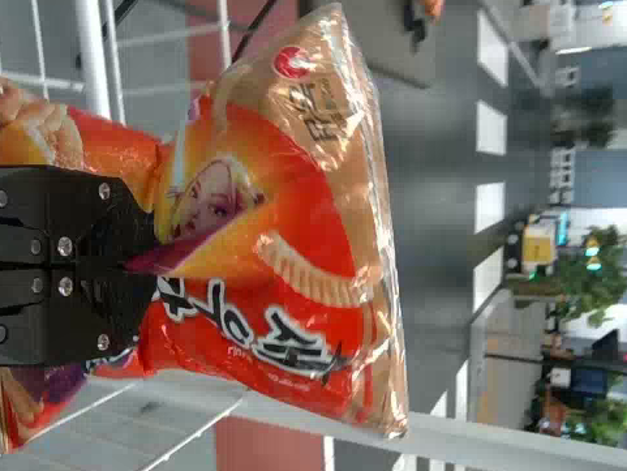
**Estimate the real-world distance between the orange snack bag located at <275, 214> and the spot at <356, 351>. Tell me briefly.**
Roughly 5.4 centimeters in a straight line.

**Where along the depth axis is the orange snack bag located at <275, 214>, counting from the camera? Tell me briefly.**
About 16.1 centimeters.

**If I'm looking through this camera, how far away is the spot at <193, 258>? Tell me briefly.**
That's 15.9 centimeters.

